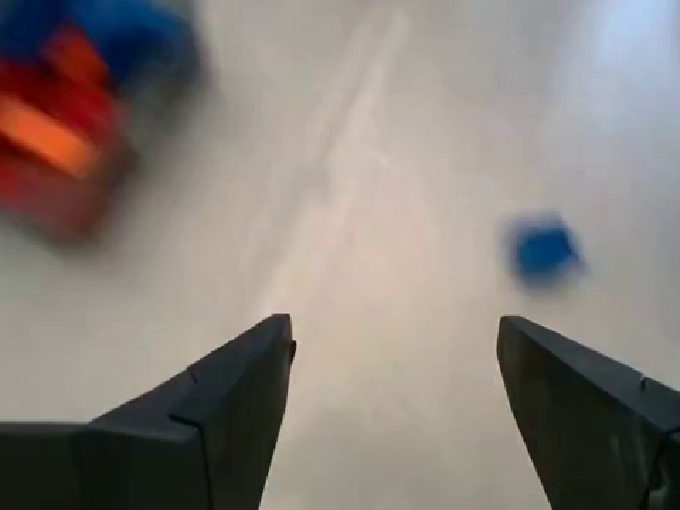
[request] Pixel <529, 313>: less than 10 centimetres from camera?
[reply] no
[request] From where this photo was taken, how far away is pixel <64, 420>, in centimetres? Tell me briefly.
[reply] Along the camera's viewing axis, pixel <64, 420> is 25.0 centimetres out.
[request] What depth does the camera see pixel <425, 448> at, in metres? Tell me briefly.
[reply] Pixel <425, 448> is at a depth of 0.247 metres.
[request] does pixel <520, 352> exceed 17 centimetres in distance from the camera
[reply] no
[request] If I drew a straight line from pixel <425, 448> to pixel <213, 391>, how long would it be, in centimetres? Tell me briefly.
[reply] Taking depth into account, pixel <425, 448> and pixel <213, 391> are 20.7 centimetres apart.
